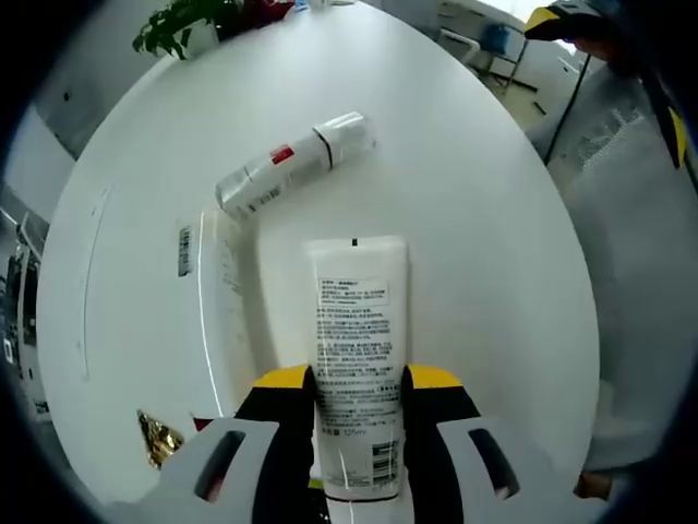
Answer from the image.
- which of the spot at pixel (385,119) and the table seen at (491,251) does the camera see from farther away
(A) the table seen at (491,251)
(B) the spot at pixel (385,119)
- B
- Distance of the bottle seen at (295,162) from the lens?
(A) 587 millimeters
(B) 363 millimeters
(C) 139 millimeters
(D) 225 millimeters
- C
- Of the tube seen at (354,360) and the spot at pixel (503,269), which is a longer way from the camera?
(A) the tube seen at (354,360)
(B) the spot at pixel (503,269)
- B
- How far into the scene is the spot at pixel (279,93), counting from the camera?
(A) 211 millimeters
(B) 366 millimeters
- A
